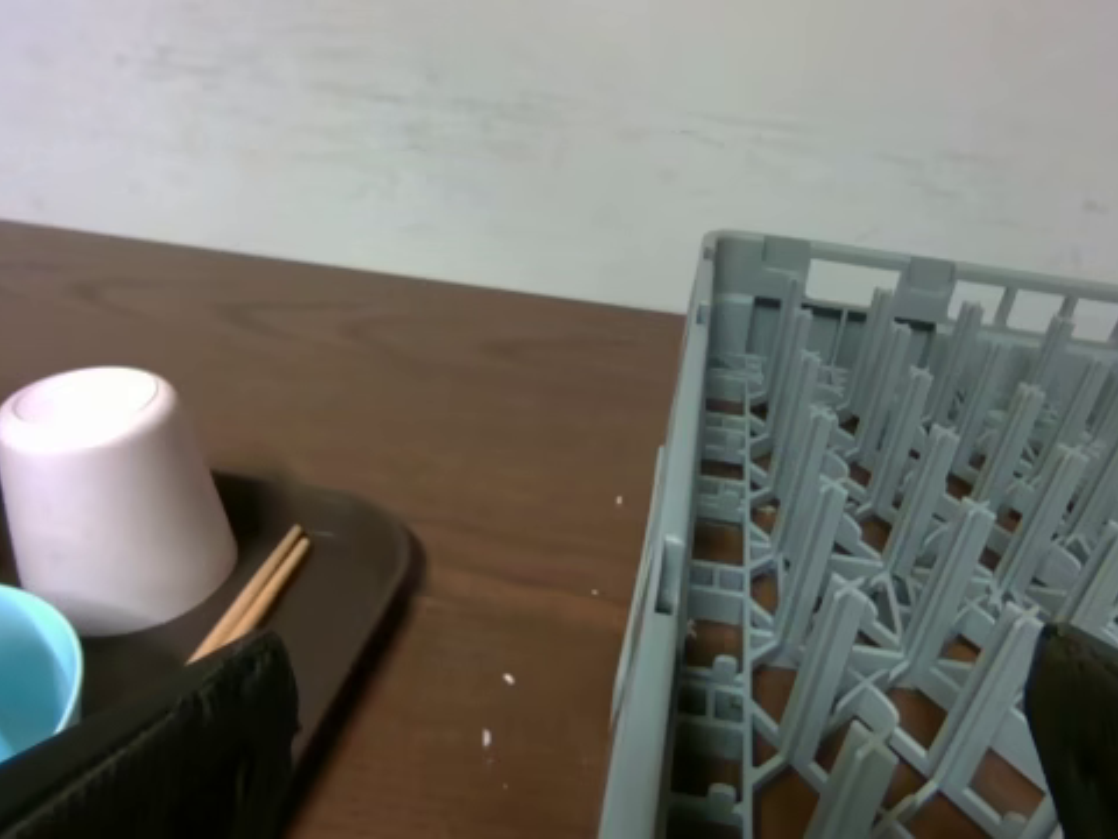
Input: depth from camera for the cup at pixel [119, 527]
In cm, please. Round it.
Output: About 27 cm from the camera.
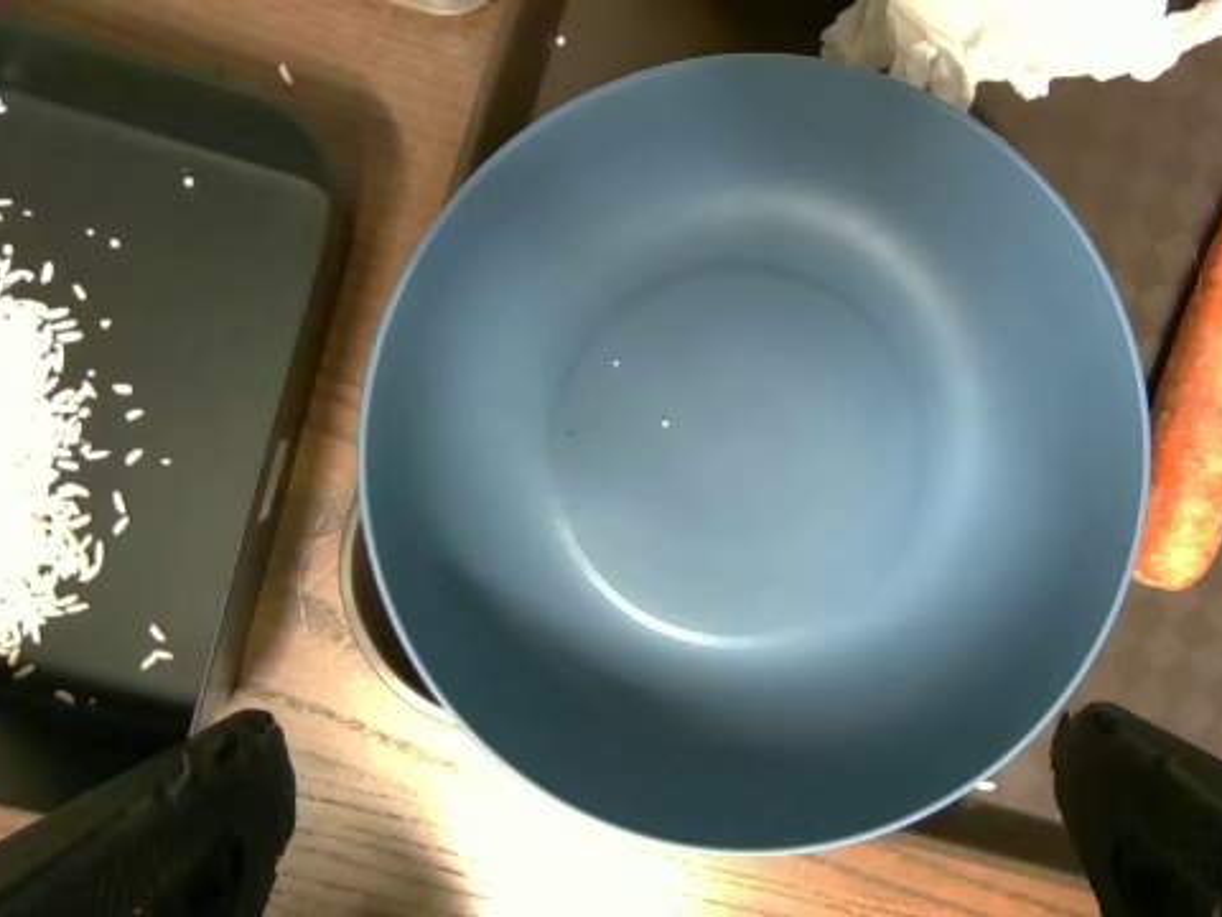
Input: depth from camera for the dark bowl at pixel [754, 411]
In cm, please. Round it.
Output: About 25 cm from the camera.
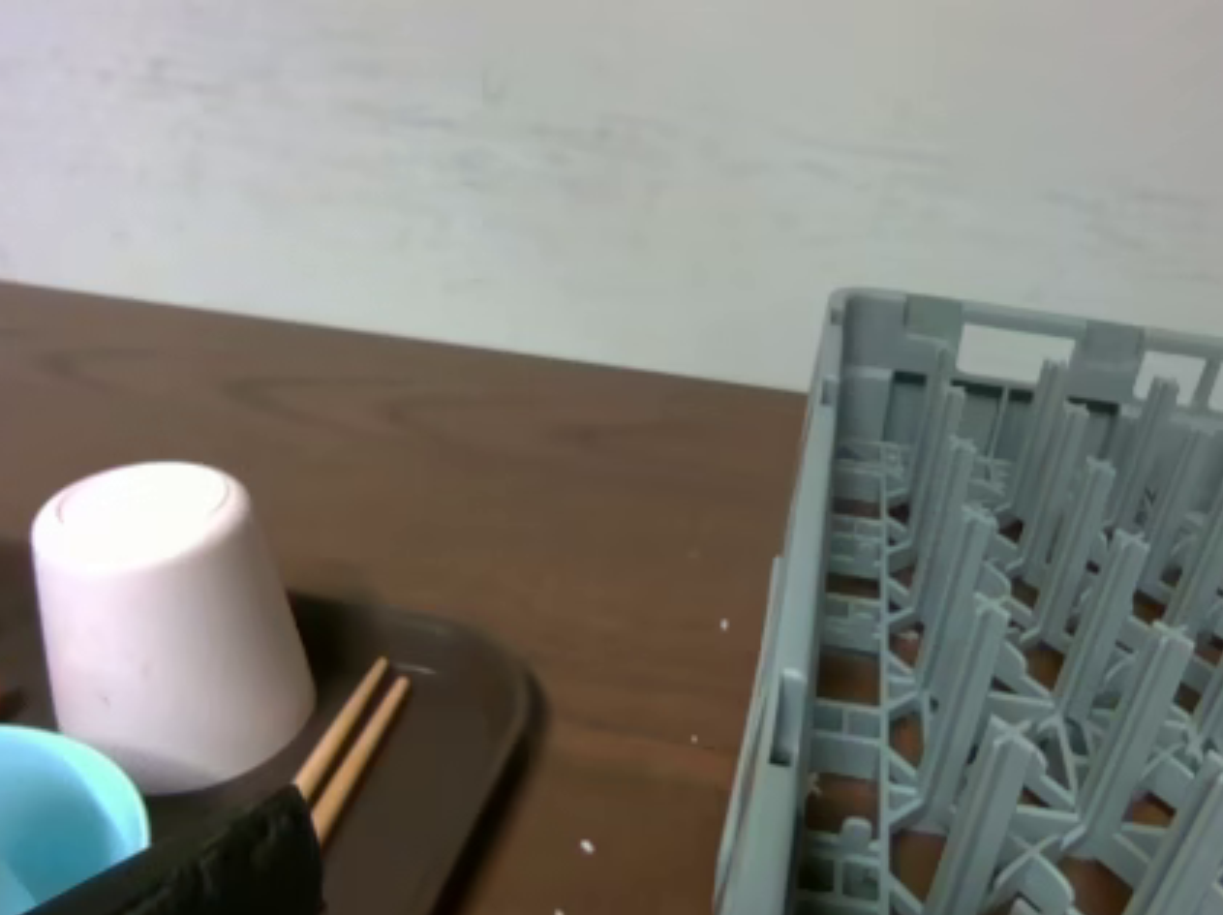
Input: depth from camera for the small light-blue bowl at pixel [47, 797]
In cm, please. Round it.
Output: About 24 cm from the camera.
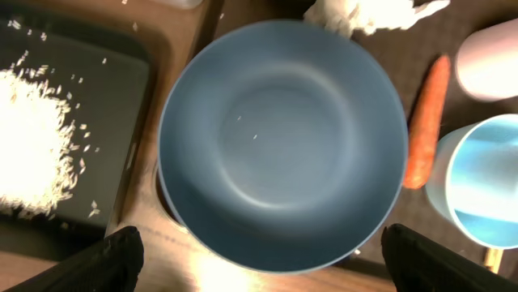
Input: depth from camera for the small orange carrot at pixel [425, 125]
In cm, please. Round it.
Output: About 25 cm from the camera.
